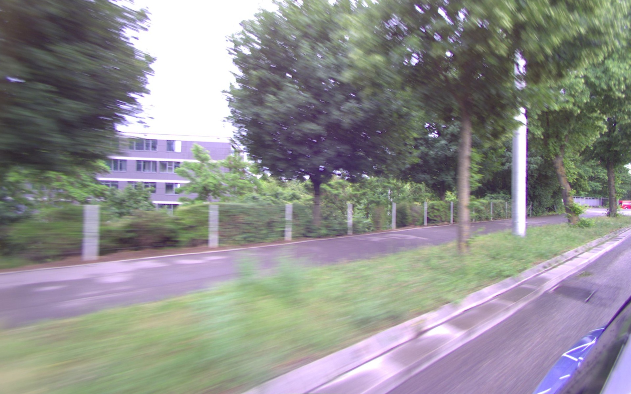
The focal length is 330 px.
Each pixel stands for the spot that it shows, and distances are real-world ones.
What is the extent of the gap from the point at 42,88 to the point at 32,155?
5.84 ft

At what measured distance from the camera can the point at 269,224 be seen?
9581 mm

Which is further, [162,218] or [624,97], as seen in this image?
[624,97]

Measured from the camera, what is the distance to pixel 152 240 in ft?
24.4

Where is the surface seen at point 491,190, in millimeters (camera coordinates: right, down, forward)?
(13849, -178, 25066)

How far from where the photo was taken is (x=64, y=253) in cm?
657

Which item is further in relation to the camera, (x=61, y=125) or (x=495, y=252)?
(x=495, y=252)

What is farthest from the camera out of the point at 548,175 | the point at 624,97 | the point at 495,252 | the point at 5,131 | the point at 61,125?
the point at 548,175

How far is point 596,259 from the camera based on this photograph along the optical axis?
7.84 m

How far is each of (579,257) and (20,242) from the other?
1172 cm

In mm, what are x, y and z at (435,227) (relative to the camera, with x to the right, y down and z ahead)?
(5099, 1361, 13339)

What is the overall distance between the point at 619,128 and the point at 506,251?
21267mm

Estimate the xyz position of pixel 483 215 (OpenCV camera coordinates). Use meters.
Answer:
(9.89, 1.23, 18.72)

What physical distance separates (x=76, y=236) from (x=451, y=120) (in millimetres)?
9432

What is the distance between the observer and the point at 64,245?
6.31 meters

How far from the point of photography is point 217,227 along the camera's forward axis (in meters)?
8.33

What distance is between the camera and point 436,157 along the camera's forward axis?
1902 cm

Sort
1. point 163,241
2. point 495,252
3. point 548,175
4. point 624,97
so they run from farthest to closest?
point 548,175 → point 624,97 → point 163,241 → point 495,252

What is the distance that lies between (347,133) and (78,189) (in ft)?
85.0

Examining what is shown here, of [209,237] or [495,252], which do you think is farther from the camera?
[209,237]

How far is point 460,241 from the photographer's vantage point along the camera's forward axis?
730cm

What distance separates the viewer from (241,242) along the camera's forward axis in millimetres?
8688

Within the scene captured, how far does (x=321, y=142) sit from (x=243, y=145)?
377 cm
